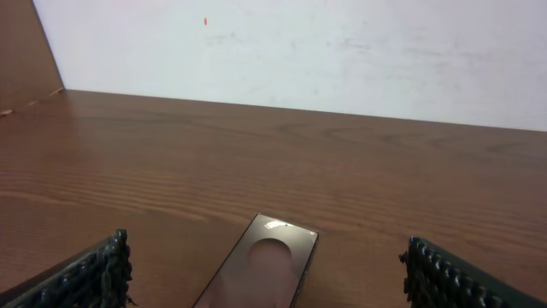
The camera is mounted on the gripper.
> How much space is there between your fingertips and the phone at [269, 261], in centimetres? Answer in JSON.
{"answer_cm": 19.3}
